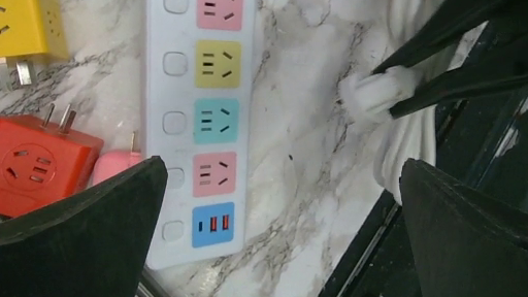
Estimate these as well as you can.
Which side edge of the image is the yellow cube at [15, 22] not close to, right or left?
Right

Which way should the camera pan to push the yellow cube at [15, 22] further from the centre of the view, left or right?
Right

